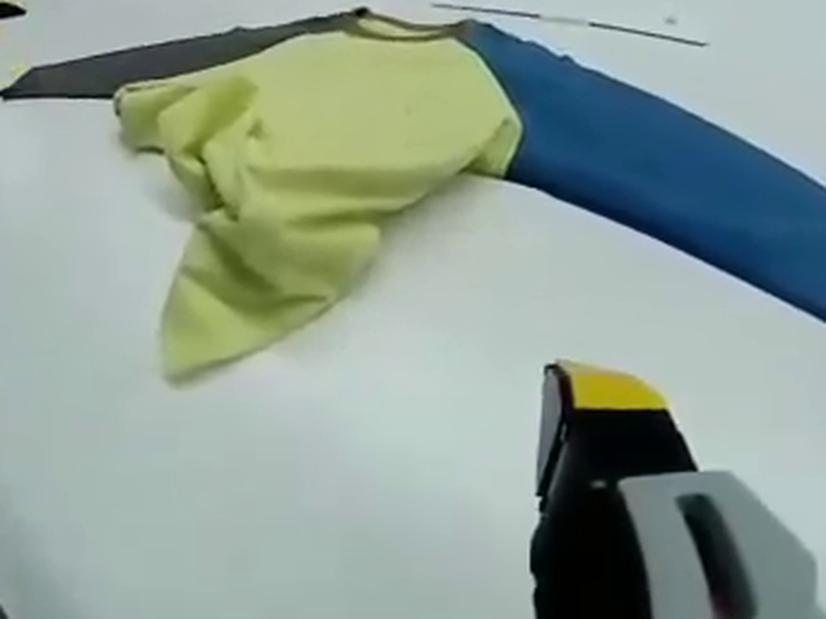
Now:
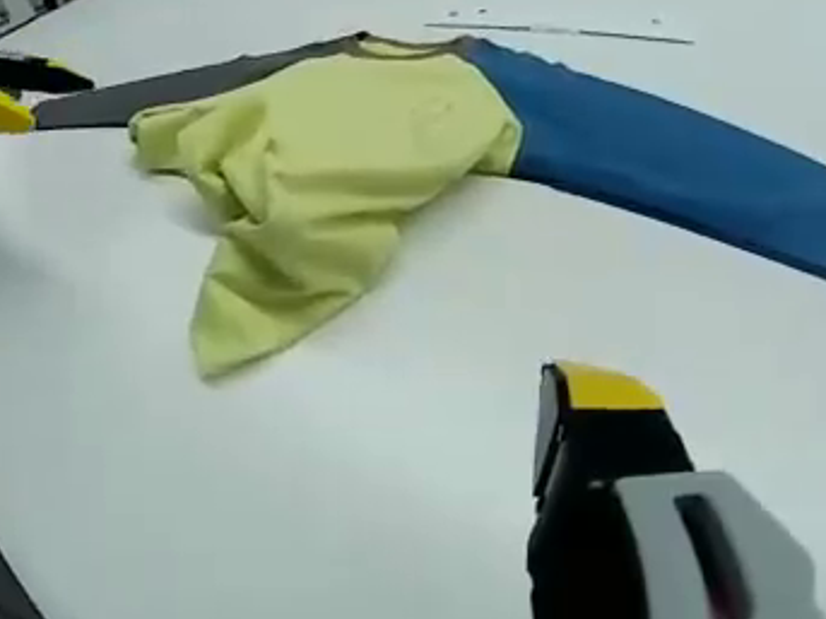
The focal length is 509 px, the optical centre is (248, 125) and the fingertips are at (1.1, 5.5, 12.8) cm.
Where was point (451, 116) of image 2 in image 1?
[447, 108]
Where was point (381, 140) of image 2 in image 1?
[371, 131]
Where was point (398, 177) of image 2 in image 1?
[385, 173]
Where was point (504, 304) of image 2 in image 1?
[488, 321]
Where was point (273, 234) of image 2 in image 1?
[248, 231]
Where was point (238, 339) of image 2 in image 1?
[206, 340]
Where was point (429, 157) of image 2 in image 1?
[421, 153]
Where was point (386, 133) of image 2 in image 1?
[377, 123]
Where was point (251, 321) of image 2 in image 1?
[220, 322]
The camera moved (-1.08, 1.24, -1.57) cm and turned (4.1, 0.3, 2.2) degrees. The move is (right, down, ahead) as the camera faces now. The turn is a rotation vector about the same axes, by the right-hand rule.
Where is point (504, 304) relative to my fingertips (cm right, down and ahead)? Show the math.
Match in image 1: (488, 321)
Lens distortion: large, but it mostly cancels out here
Without the rotation = (488, 321) rotated by (-4.1, -0.3, -2.2) degrees = (500, 354)
Disparity in y = 354 - 304 = 50 px
Pixels from centre = 354 - 125 = 229 px
Depth = (focal length * move down - pixels from centre * move ahead) / disparity = (509 * 1.24 - 229 * (-1.57)) / 50 = (631.16 - (-359.53)) / 50 = 990.69 / 50 = 19.8 cm
Right of the camera ≈ 11.5 cm
Down from the camera ≈ 8.1 cm
From the fingertips = (right, down, depth) - fingertips = (11.5, 8.1, 19.8) - (1.1, 5.5, 12.8) = (10.4, 2.6, 7.0) cm
Between the fingers? no
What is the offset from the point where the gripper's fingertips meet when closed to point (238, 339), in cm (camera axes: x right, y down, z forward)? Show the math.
Match in image 1: (206, 340)
Lens distortion: small
Without the rotation = (206, 340) rotated by (-4.1, -0.3, -2.2) degrees = (211, 386)
Disparity in y = 386 - 339 = 47 px
Pixels from centre = 386 - 125 = 261 px
Depth = (focal length * move down - pixels from centre * move ahead) / disparity = (509 * 1.24 - 261 * (-1.57)) / 47 = (631.16 - (-409.77)) / 47 = 1040.93 / 47 = 22.1 cm
Right of the camera ≈ -0.4 cm
Down from the camera ≈ 9.9 cm
From the fingertips = (right, down, depth) - fingertips = (-0.4, 9.9, 22.1) - (1.1, 5.5, 12.8) = (-1.5, 4.4, 9.3) cm
Between the fingers? no
